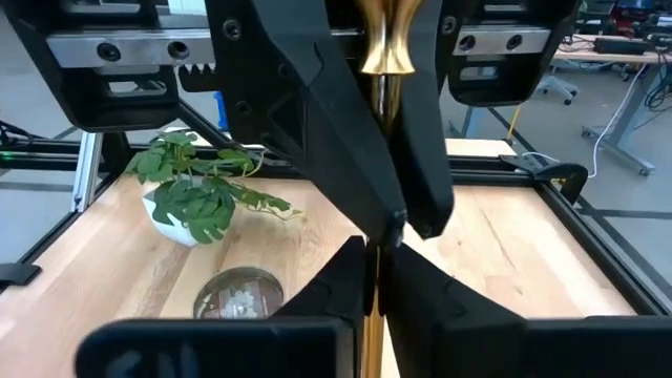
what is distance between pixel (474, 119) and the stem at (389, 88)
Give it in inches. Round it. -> 108
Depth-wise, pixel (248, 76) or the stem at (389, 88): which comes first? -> stem at (389, 88)
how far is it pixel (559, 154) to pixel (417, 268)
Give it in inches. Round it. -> 118
